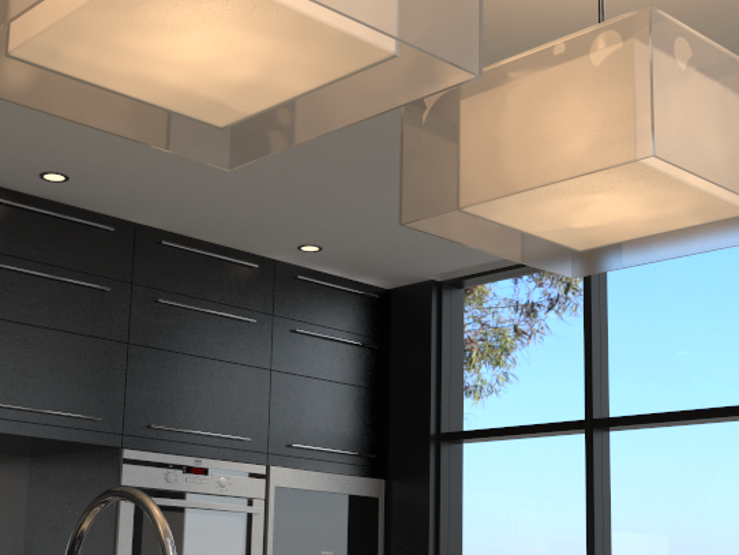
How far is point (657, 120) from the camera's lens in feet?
6.42

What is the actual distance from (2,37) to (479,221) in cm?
108

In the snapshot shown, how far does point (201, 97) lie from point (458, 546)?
371 centimetres

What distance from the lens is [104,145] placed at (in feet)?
12.7

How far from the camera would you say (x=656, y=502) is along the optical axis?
4548 mm

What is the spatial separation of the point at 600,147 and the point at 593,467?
114 inches

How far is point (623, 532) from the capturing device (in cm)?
462

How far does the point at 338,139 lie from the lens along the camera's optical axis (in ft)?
12.5

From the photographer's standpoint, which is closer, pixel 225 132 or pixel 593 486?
pixel 225 132

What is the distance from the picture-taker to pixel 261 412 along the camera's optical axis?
4929mm

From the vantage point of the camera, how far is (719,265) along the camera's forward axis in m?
4.57

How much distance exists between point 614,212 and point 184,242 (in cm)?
276

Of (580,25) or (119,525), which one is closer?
(580,25)

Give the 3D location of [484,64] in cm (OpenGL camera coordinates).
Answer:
(30, 56, -326)

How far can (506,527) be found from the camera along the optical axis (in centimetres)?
501

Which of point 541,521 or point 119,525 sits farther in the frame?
point 541,521

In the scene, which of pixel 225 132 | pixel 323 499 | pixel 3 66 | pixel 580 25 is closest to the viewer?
pixel 3 66

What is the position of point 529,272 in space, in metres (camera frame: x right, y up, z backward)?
(0.67, 0.02, -5.19)

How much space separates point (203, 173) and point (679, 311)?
1.87m

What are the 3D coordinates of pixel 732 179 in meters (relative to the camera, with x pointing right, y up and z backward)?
(0.61, 0.16, -2.10)

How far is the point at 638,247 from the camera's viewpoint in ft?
8.41

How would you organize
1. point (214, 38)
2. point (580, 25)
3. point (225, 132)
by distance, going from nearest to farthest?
1. point (214, 38)
2. point (225, 132)
3. point (580, 25)

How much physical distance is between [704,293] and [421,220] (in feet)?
8.27
